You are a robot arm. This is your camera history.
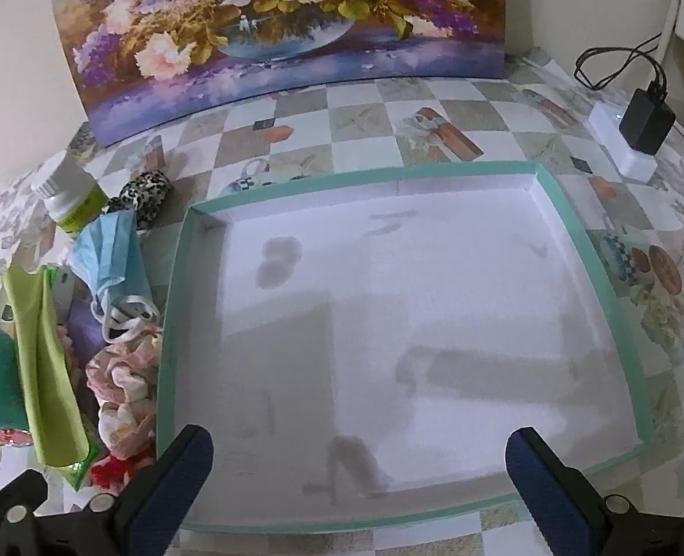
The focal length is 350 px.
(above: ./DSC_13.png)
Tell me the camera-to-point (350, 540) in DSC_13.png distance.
Roughly 15.4 centimeters
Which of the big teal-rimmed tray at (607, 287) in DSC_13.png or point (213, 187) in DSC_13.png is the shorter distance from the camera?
The big teal-rimmed tray at (607, 287) in DSC_13.png
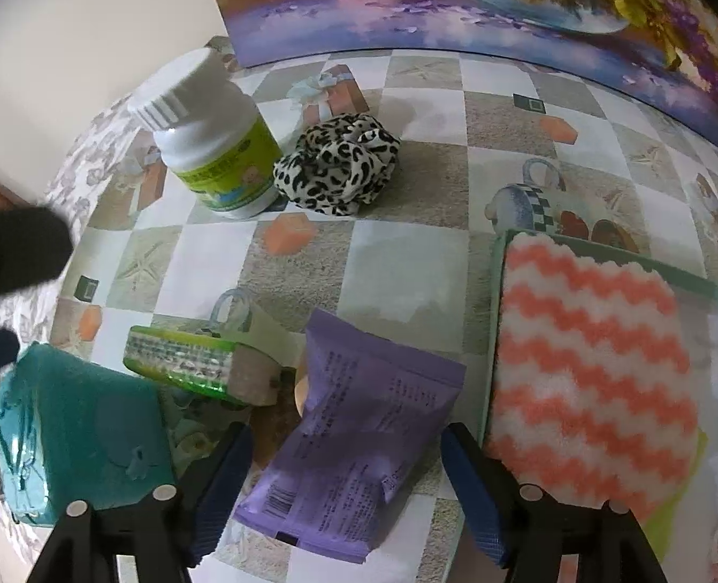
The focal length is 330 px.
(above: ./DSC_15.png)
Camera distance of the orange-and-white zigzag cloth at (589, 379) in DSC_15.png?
Roughly 8.8 centimeters
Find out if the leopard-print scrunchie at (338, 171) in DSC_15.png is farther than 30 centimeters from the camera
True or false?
False
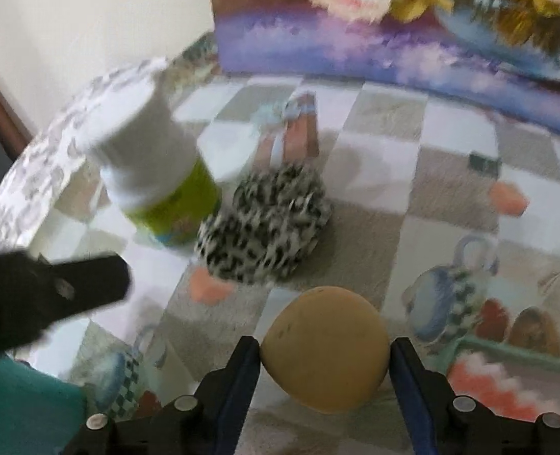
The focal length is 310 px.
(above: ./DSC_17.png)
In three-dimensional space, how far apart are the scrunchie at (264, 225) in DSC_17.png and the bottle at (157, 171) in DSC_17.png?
Roughly 6.1 centimeters
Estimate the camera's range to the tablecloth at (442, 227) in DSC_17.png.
Roughly 17.2 centimeters
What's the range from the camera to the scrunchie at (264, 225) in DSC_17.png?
Roughly 15.0 centimeters
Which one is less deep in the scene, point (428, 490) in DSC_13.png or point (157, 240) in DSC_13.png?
Point (428, 490) in DSC_13.png
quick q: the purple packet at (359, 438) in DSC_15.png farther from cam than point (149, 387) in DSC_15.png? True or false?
False
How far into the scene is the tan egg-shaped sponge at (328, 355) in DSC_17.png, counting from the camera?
Roughly 10.5 centimeters
